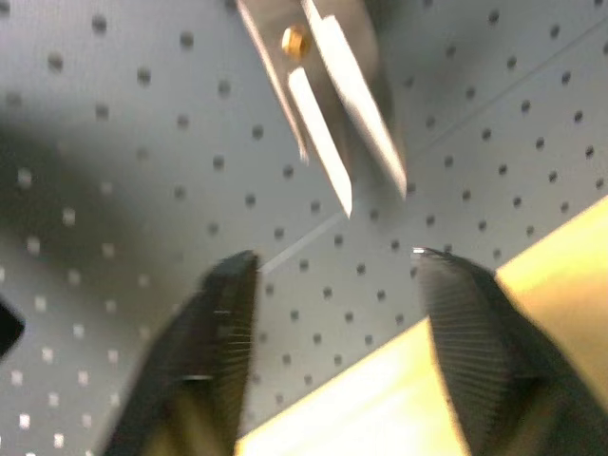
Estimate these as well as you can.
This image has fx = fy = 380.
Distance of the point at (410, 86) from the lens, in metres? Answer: I'd say 0.200 metres.
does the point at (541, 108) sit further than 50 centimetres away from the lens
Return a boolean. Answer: false
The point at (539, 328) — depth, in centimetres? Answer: Estimated at 7.0 centimetres.
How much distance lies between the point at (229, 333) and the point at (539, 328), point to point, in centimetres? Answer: Somewhere around 5.8 centimetres.
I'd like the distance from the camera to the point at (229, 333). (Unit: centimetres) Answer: 7.0 centimetres or so.
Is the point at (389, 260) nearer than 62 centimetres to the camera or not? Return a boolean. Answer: true
